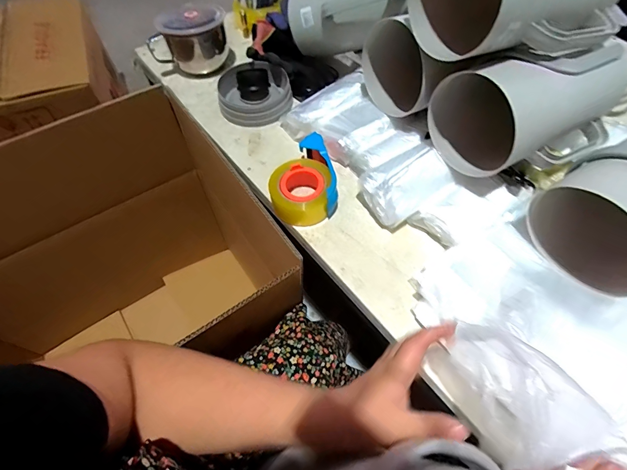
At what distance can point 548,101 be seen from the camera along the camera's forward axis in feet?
1.65

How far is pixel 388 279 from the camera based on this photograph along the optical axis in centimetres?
55.3

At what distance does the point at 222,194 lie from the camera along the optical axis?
1048mm

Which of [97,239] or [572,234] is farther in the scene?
[97,239]

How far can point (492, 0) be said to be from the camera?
409mm

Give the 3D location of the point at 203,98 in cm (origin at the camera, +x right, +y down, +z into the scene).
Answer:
(-23.9, -29.7, 77.0)

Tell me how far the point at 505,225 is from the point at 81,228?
2.980ft

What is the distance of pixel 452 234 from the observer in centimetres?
54.7

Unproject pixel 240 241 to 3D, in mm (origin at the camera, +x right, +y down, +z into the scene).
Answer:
(-253, 21, 1231)

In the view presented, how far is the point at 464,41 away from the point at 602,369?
0.42 metres

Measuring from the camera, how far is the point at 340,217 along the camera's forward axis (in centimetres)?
61.4

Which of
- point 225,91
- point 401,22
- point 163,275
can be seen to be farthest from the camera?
point 163,275

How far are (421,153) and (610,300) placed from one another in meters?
0.33

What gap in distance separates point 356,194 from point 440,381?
32.8 centimetres

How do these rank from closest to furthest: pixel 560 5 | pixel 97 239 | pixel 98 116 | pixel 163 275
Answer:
pixel 560 5
pixel 98 116
pixel 97 239
pixel 163 275

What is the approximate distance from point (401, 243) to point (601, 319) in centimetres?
26.9

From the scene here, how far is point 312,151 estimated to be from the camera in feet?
2.10

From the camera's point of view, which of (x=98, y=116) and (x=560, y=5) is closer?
(x=560, y=5)

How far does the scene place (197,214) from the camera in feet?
3.48

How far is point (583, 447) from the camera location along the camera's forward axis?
0.843ft

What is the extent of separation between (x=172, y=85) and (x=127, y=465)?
75.7 cm

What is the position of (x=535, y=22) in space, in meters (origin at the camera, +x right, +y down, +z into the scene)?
(0.290, -0.277, 0.463)

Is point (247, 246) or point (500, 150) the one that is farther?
point (247, 246)
